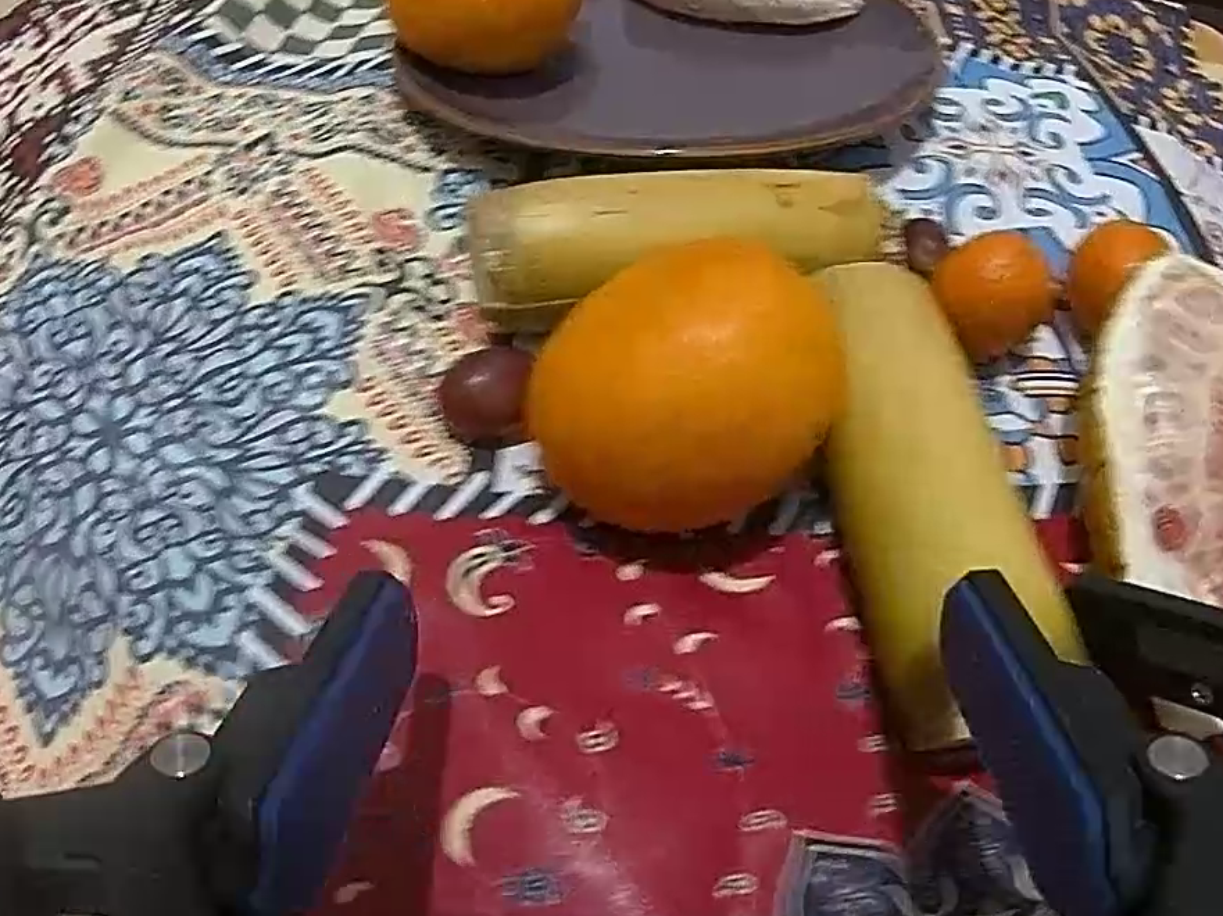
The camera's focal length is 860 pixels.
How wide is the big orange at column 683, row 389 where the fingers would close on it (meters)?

It measures about 0.061 meters.

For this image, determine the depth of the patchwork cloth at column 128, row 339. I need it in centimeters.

Roughly 18.0 centimeters from the viewpoint.

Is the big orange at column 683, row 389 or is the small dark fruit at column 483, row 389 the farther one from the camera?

The small dark fruit, by depth.

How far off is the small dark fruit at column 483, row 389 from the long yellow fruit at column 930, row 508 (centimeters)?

It comes to 9.6 centimeters.

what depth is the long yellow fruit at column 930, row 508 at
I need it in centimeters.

The camera is 15.1 centimeters from the long yellow fruit at column 930, row 508.

